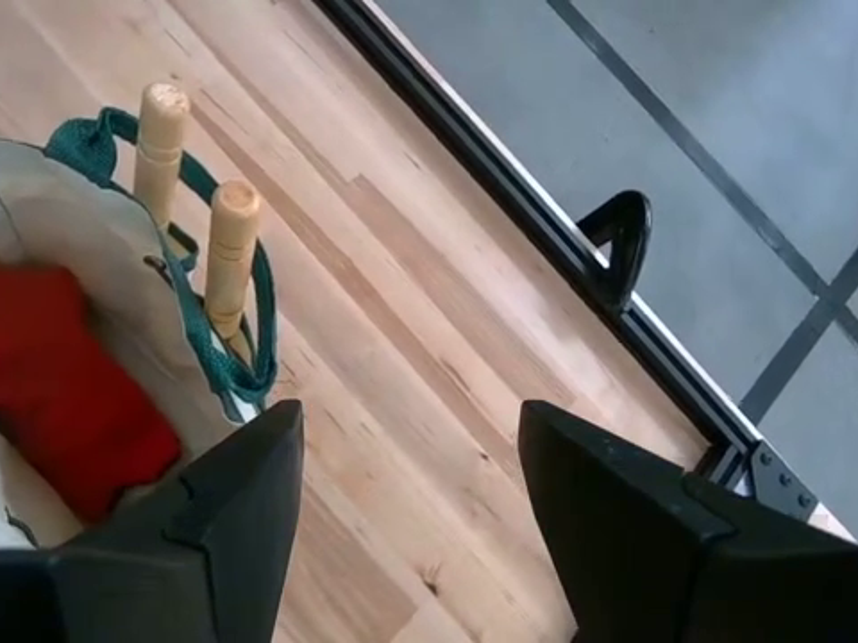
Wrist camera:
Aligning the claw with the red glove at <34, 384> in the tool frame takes 16.2 centimeters to the left and 6.4 centimeters down.
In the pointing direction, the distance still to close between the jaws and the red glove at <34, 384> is 13.9 centimeters.
